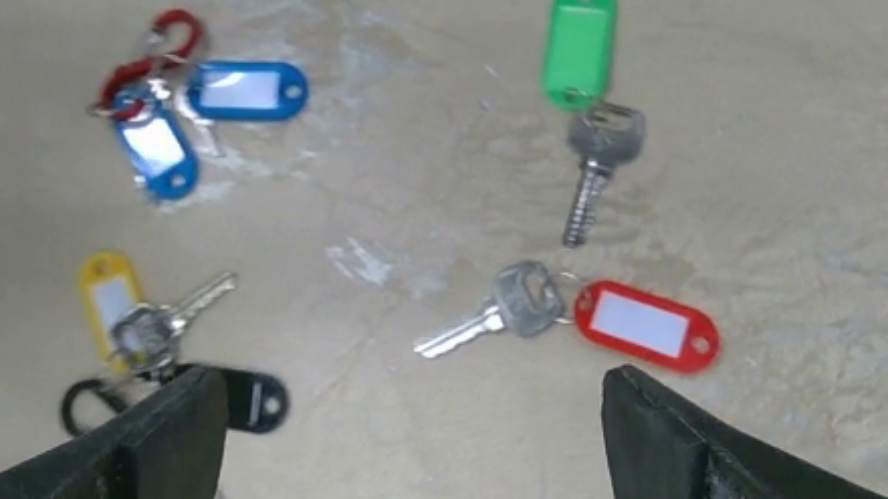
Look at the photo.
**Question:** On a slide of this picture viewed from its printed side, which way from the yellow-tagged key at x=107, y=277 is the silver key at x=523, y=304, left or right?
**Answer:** Right

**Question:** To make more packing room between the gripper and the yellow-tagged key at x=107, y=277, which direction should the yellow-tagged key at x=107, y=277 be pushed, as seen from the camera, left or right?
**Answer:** Left

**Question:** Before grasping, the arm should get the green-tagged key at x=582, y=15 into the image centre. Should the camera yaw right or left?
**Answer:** Right

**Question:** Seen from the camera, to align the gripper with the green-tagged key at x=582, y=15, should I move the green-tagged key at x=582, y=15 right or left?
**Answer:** Left

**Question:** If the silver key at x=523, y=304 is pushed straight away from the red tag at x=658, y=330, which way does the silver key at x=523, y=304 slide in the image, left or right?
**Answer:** Left

